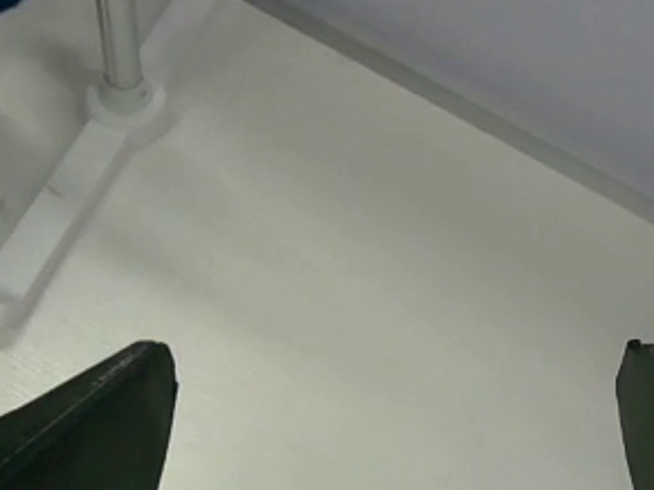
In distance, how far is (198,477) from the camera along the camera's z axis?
53.5 centimetres

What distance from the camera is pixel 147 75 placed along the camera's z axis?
0.646 meters

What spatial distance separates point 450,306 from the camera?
2.026 feet

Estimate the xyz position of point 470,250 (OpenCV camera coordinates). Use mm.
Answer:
(105, 4, 642)

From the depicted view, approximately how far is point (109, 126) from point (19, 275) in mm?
123

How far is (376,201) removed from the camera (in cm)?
65.0

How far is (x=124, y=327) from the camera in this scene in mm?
574

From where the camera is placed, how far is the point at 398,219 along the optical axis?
2.118ft

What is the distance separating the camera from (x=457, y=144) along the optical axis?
68.7 centimetres

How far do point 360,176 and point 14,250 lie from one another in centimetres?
24.4

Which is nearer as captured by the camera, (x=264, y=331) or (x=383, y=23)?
(x=264, y=331)

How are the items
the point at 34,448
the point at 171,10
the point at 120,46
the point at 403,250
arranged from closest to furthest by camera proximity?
1. the point at 34,448
2. the point at 120,46
3. the point at 403,250
4. the point at 171,10

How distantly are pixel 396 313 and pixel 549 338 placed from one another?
0.364 ft

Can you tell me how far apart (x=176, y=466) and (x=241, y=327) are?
99 millimetres

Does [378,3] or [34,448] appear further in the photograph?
[378,3]

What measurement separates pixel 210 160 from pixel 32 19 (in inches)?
7.10

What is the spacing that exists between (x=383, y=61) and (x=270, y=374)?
0.288 metres

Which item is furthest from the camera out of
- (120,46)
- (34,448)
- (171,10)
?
(171,10)

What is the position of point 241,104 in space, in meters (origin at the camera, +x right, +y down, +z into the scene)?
(-0.063, -0.106, 0.674)

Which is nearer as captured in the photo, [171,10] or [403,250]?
[403,250]

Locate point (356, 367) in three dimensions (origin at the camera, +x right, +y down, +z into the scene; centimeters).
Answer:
(2.0, 8.0, 58.5)

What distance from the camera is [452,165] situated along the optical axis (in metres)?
0.678

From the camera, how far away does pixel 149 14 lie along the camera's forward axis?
70.2cm
